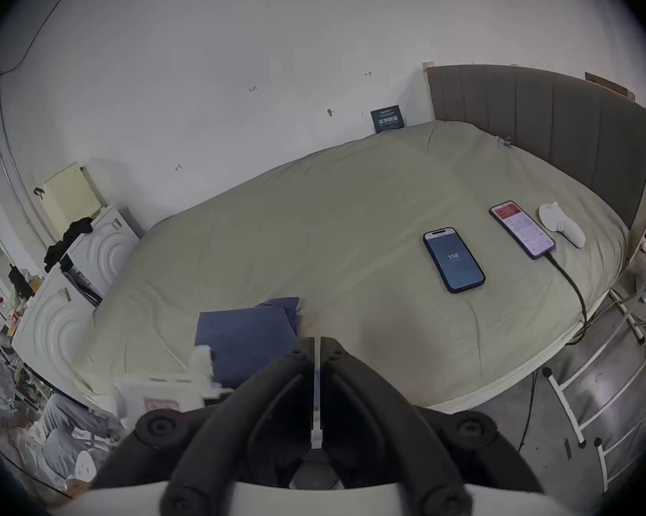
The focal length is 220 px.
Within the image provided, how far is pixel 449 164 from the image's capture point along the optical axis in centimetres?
54.9

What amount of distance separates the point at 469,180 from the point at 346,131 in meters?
0.826

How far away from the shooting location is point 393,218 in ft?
1.585

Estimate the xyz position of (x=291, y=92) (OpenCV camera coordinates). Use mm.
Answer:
(-163, -857, 906)

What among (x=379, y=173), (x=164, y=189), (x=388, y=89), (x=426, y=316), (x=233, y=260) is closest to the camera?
(x=426, y=316)

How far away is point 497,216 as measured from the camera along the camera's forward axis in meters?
0.368

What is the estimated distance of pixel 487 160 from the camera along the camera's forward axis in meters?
0.483

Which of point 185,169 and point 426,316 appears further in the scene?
point 185,169

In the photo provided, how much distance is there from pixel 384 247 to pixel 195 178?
1.260 m

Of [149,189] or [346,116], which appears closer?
[346,116]

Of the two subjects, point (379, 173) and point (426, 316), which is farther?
point (379, 173)

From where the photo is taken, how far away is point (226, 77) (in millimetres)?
801

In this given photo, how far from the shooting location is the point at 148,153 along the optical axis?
98.3 centimetres

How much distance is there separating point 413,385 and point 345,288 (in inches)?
7.97

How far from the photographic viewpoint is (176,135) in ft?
3.137

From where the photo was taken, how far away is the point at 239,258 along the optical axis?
564 millimetres

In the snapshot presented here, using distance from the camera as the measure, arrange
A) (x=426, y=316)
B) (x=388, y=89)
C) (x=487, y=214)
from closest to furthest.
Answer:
(x=426, y=316)
(x=487, y=214)
(x=388, y=89)

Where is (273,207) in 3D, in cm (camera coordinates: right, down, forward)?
(-16.9, -17.2, 72.1)

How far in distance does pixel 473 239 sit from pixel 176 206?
1.613m

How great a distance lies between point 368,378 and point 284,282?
388mm

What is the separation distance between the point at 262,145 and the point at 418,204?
96.4 centimetres

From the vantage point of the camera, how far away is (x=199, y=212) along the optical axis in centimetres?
103.2

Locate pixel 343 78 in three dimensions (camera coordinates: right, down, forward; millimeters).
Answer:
(111, -930, 875)
